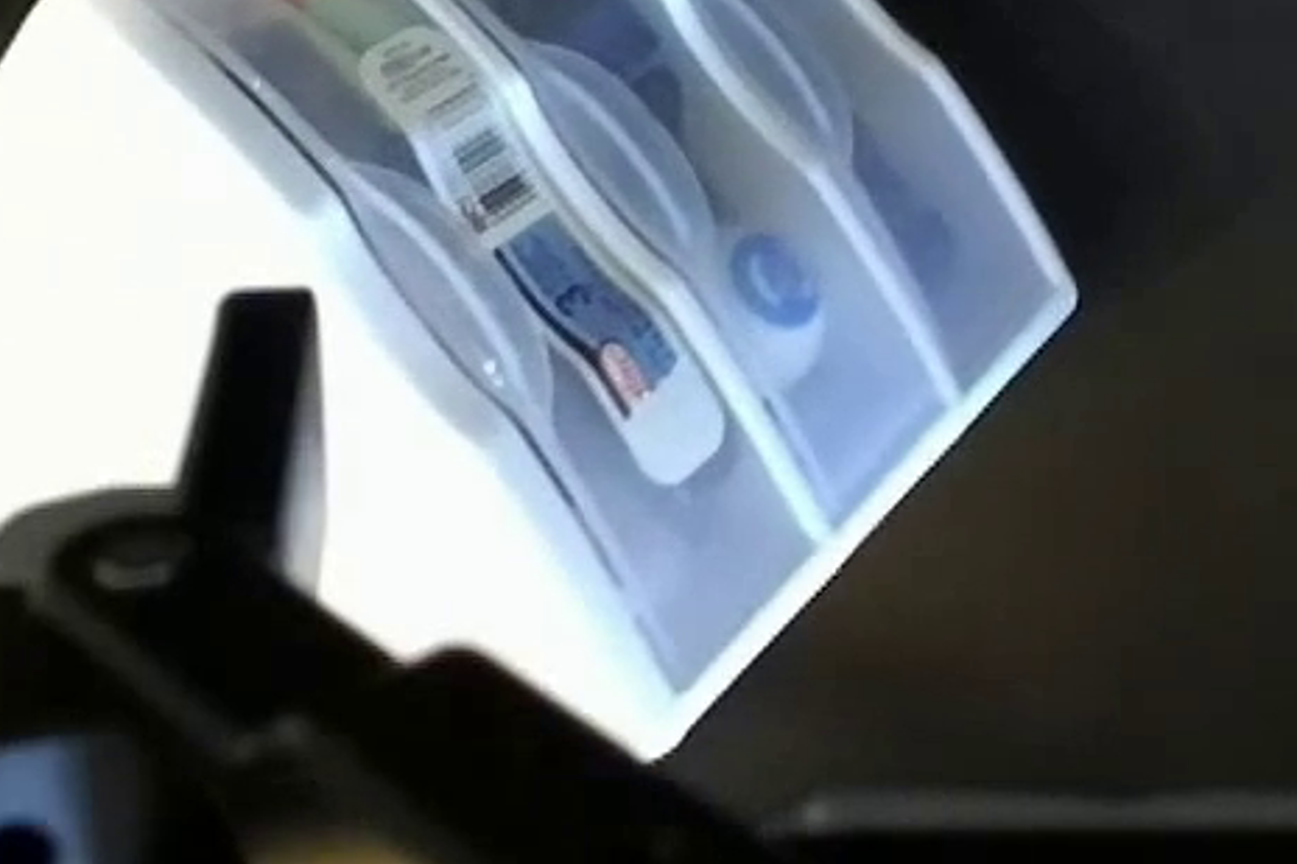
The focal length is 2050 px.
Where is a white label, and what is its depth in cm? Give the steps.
Position in the image: (426, 88)
Edges: (391, 37), (518, 231)
Span in the image = √((518 - 391)² + (231 - 37)²) = 232 px
Actual span ≈ 4.5 cm
Depth = focal length × actual span / span in the image = 2050 × 4.5 / 232 = 39.8 cm
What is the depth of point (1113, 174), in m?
0.442
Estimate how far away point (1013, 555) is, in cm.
50.7
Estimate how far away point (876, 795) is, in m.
0.578
